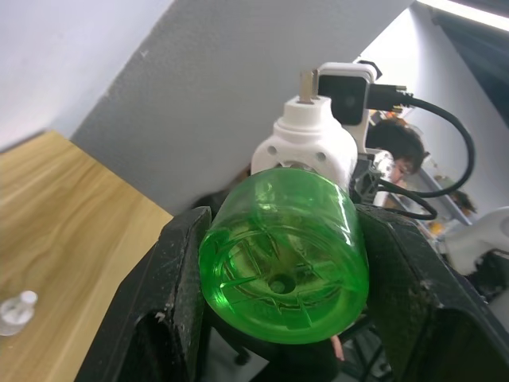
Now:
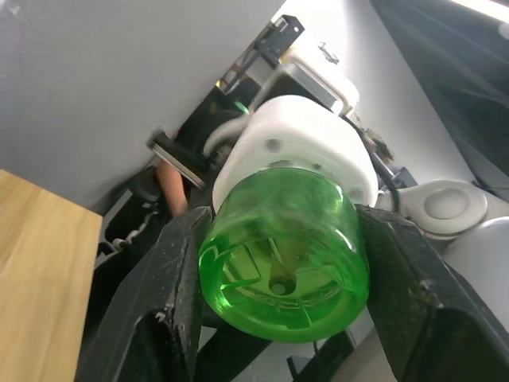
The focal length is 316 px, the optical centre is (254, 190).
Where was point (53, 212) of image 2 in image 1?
[150, 217]
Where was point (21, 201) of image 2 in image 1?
[127, 204]
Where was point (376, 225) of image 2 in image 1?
on the gripper
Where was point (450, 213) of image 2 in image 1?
out of view
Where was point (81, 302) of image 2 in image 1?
hidden
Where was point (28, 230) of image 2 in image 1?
[131, 228]
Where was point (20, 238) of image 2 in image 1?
[125, 233]
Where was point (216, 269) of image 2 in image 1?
moved
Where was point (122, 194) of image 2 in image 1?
hidden
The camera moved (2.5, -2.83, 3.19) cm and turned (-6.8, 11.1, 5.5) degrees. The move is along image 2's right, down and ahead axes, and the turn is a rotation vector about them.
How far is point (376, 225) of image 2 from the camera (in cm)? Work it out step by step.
Match in image 1: it moves with the camera, so can't triangulate
Depth ≈ 8.0 cm
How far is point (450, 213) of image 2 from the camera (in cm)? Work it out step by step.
Match in image 1: out of view, so can't triangulate
Depth ≈ 28.2 cm
